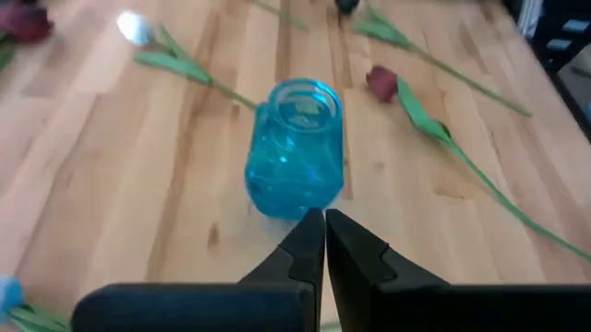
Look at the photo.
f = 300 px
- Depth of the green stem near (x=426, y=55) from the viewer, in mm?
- 435 mm
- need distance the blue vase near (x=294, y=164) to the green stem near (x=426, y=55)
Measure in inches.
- 14 in
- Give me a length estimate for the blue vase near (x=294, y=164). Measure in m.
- 0.10 m
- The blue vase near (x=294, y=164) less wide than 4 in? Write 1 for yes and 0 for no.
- 1
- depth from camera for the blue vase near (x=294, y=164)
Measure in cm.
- 19 cm
